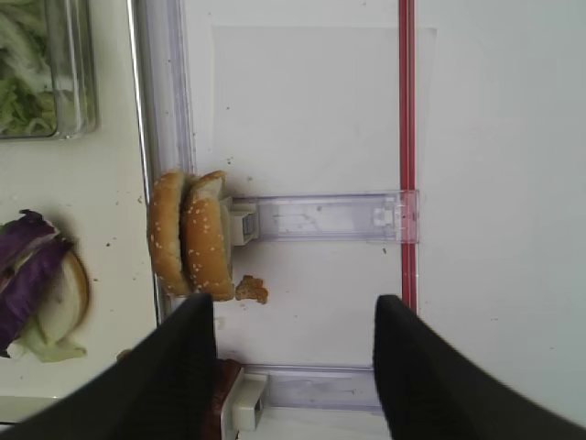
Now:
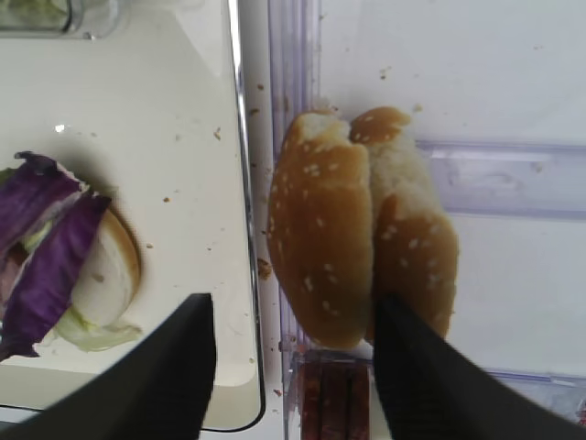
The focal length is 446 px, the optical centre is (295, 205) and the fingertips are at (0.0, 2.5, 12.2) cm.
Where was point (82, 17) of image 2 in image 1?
[63, 128]
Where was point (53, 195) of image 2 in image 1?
[37, 234]
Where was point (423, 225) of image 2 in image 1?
[202, 203]
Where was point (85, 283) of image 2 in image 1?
[49, 304]
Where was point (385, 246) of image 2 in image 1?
[188, 216]
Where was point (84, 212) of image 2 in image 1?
[55, 248]
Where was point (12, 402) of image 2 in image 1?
out of view
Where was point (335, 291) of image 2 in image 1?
[159, 234]
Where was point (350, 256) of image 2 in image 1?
[166, 216]
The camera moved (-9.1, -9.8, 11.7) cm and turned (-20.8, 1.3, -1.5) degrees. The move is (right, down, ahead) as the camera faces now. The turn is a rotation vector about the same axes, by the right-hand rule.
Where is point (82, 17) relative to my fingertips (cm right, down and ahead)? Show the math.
Same point in image 1: (63, 128)
Lens distortion: small
Without the rotation = (63, 128) rotated by (20.8, -1.3, 1.5) degrees = (19, -69)
Shift in y = -69 − 17 = -86 px
Pixels from centre = -69 − 205 = -274 px
Depth = (focal length × move down − pixels from centre × move ahead) ÷ shift = (446 × (-9.8) − (-274) × 11.7) ÷ (-86) = (-4370.8 − (-3205.8)) ÷ (-86) = -1165 ÷ (-86) = 13.5 cm
Right of the camera = (x − centre x) × depth ÷ focal length = (82 − 295) × 13.5 ÷ 446 = -6.4 cm
Down from the camera = (y − centre y) × depth ÷ focal length = (17 − 205) × 13.5 ÷ 446 = -5.7 cm
From the fingertips = (right, down, depth) − fingertips = (-6.4, -5.7, 13.5) − (0.0, 2.5, 12.2) = (-6.4, -8.2, 1.3) cm
If I closed now, would that point be between the fingertips? no
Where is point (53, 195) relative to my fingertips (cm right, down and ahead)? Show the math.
Same point in image 1: (37, 234)
Lens distortion: small
Without the rotation = (37, 234) rotated by (20.8, -1.3, 1.5) degrees = (12, 60)
Shift in y = 60 − 195 = -135 px
Pixels from centre = 60 − 205 = -145 px
Depth = (focal length × move down − pixels from centre × move ahead) ÷ shift = (446 × (-9.8) − (-145) × 11.7) ÷ (-135) = (-4370.8 − (-1696.5)) ÷ (-135) = -2674.3 ÷ (-135) = 19.8 cm
Right of the camera ≈ -10.6 cm
Down from the camera ≈ -0.5 cm
From the fingertips = (right, down, depth) − fingertips = (-10.6, -0.5, 19.8) − (0.0, 2.5, 12.2) = (-10.6, -3.0, 7.6) cm
If I closed now, would that point be between the fingertips? no
